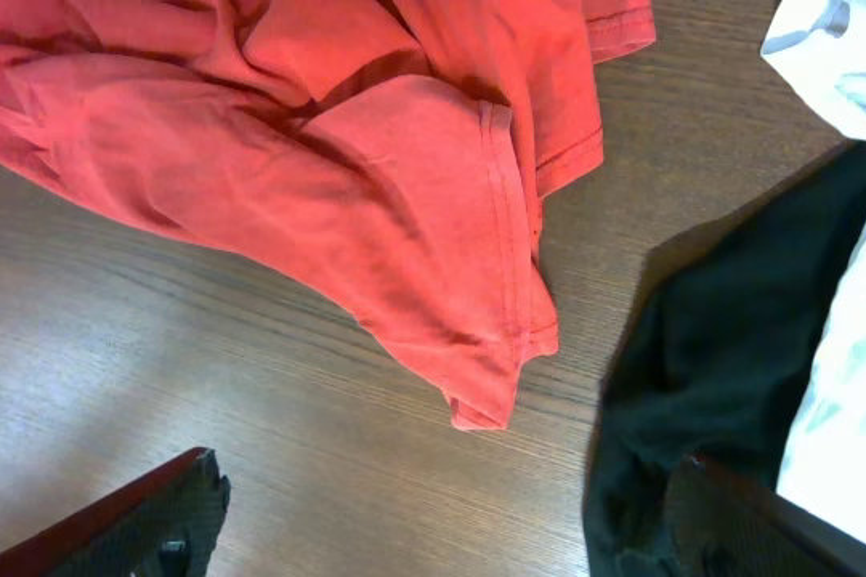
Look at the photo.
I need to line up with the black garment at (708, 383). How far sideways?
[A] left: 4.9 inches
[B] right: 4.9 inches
B

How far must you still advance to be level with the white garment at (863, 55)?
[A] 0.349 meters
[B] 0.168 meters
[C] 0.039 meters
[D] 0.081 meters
B

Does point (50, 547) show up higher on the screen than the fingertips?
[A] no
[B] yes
A

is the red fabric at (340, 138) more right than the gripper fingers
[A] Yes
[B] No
B

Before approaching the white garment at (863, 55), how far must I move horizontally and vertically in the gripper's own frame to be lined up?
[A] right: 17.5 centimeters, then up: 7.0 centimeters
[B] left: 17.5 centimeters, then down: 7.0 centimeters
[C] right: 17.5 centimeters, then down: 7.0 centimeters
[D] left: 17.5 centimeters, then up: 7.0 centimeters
A

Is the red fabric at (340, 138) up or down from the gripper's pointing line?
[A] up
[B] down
A

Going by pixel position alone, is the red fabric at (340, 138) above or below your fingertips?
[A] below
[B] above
B

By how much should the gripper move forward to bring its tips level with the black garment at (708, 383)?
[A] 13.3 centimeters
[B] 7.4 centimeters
A

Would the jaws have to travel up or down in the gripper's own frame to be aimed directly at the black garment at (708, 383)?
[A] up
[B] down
B

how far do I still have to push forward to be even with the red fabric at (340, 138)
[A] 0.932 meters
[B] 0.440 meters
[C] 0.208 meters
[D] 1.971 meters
C

